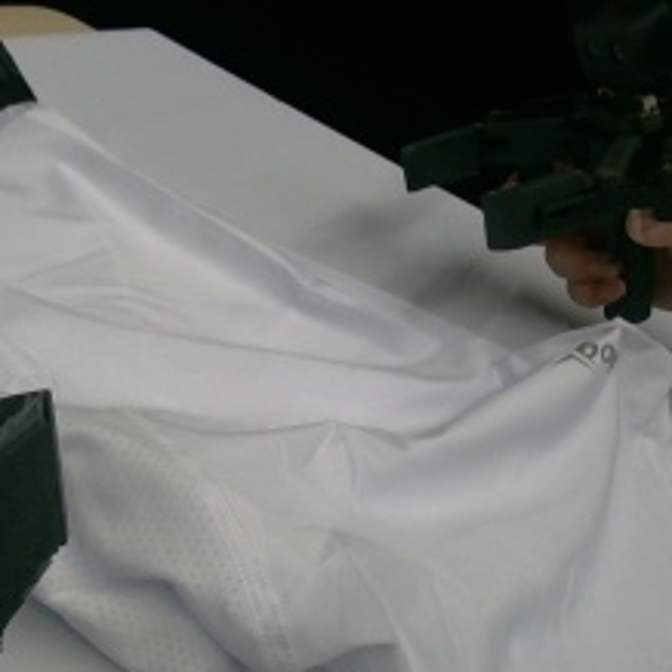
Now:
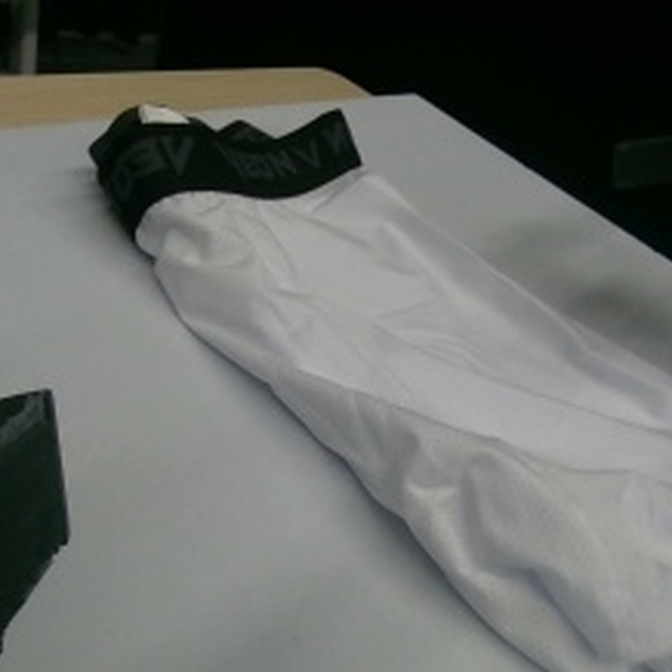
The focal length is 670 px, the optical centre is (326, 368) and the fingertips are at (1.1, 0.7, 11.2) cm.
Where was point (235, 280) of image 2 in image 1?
out of view
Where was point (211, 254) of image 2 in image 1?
out of view
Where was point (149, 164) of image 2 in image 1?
out of view
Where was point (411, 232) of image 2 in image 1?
[92, 173]
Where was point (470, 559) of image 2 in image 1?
[76, 577]
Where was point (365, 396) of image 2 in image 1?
out of view
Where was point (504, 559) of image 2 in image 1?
[116, 571]
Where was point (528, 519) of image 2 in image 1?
[143, 512]
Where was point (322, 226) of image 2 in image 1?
out of view
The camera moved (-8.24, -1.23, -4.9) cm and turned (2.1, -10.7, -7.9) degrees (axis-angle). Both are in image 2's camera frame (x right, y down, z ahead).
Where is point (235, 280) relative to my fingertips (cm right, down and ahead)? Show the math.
Same point in image 1: out of view, so can't triangulate
Estimated depth ~ 26.6 cm
Right of the camera = (x - centre x) * depth / focal length = (235 - 326) * 26.6 / 670 = -3.6 cm
Down from the camera = (y - centre y) * depth / focal length = (280 - 368) * 26.6 / 670 = -3.5 cm
From the fingertips = (right, down, depth) - fingertips = (-3.6, -3.5, 26.6) - (1.1, 0.7, 11.2) = (-4.7, -4.2, 15.4) cm
If I closed now, would that point be between the fingertips? no
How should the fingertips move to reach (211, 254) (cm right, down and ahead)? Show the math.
Same point in image 1: out of view, so can't triangulate
Estimated depth ~ 27.1 cm
Right of the camera = (x - centre x) * depth / focal length = (211 - 326) * 27.1 / 670 = -4.7 cm
Down from the camera = (y - centre y) * depth / focal length = (254 - 368) * 27.1 / 670 = -4.6 cm
From the fingertips = (right, down, depth) - fingertips = (-4.7, -4.6, 27.1) - (1.1, 0.7, 11.2) = (-5.8, -5.3, 15.9) cm
If I closed now, would that point be between the fingertips? no
